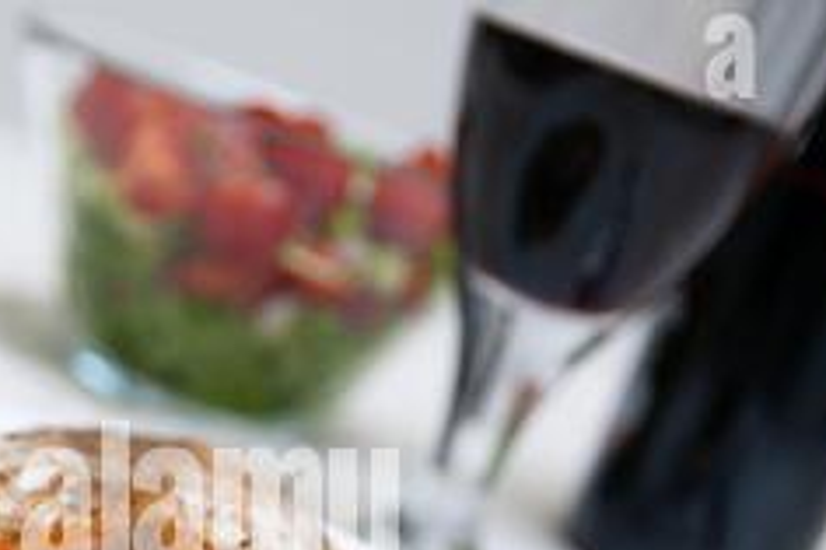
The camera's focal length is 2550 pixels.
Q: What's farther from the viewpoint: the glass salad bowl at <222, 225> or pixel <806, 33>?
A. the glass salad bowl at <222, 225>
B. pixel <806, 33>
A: A
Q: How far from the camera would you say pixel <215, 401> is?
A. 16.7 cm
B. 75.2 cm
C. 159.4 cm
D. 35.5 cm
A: B
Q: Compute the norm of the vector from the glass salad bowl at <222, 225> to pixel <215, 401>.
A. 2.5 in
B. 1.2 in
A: A
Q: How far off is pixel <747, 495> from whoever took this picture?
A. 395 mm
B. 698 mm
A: B
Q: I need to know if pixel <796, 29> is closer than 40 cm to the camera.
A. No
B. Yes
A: A
